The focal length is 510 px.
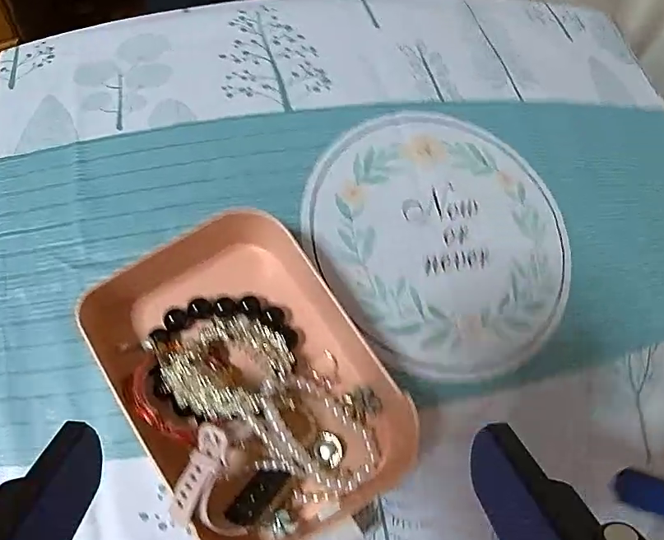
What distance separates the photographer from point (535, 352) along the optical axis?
13.00 inches

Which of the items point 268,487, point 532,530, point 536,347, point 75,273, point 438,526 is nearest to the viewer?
point 532,530

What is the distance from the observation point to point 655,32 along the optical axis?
47.9cm

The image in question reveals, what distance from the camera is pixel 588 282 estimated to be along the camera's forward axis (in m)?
0.36

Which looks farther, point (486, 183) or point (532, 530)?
point (486, 183)

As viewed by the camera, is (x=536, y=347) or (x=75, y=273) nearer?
(x=75, y=273)

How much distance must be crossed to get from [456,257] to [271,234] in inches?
5.20

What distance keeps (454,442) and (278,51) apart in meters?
0.33

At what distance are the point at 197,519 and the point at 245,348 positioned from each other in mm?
106

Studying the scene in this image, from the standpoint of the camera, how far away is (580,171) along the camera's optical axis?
39.5 centimetres

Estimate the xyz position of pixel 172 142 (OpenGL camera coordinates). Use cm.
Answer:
(-11.5, 9.4, -34.9)

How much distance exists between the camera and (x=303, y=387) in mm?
290

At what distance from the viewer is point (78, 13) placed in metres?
1.18

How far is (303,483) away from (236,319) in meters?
0.10

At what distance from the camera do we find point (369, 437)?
0.29 m

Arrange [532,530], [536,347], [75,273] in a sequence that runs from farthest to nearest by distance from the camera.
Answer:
[536,347] > [75,273] > [532,530]

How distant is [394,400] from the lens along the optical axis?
27.2 cm

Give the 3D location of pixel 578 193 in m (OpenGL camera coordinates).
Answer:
(0.208, 0.065, -0.387)

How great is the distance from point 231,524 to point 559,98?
439mm

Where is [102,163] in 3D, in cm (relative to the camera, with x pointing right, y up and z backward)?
(-16.5, 7.9, -33.6)

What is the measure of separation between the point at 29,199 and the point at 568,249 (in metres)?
0.41

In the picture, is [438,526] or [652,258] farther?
[652,258]

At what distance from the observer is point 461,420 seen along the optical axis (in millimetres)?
307
